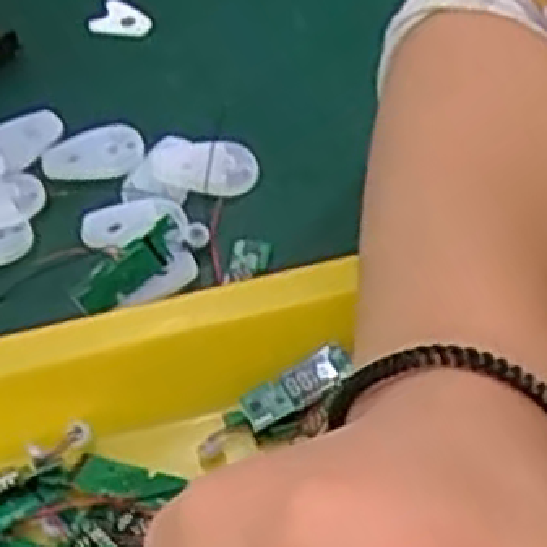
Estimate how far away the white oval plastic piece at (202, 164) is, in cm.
39.1
